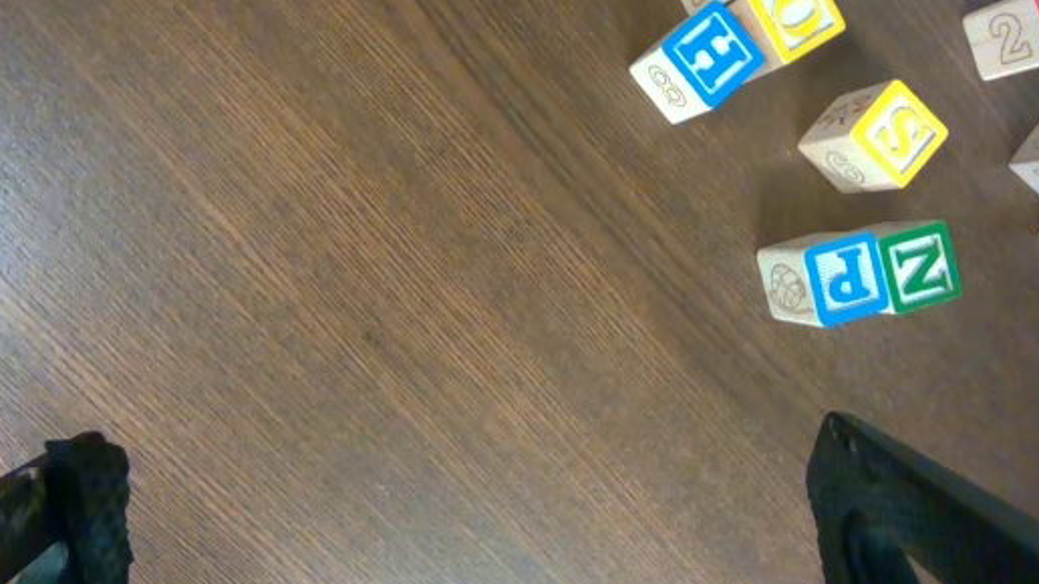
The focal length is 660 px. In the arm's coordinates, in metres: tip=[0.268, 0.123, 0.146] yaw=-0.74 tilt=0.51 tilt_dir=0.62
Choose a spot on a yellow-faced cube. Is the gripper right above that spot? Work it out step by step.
Yellow-faced cube: at (878, 133)
Spot straight below the gripper: (396, 341)
Gap right in the image ≈ 0.179 m
Gap up in the image ≈ 0.080 m
Image right, in the arm's axes = (cos(yaw), sin(yaw)) = (cos(-0.74), sin(-0.74)) = (0.738, -0.674)
Image up, in the arm's axes = (-sin(yaw), cos(yaw)) = (0.674, 0.738)
Move = gap right · image right + gap up · image up = 0.179 · (0.738, -0.674) + 0.080 · (0.674, 0.738) = (0.186, -0.062) m
New position = tip + move = (0.268, 0.123) + (0.186, -0.062) = (0.454, 0.061) m
Distance to move = √(0.186² + (-0.062)²) = 0.196 m
Lined up (within 0.02 m)? 0.196 ≥ 0.02, so no
